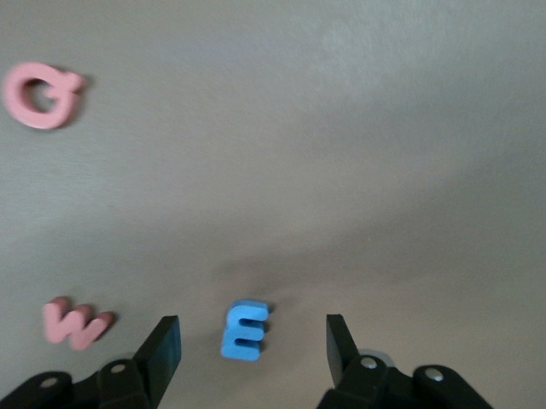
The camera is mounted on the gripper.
Estimate the straight-line distance from the gripper tips to the rounded red letter seen at x=38, y=94. Give it in centimetres. Answer: 16.6 cm
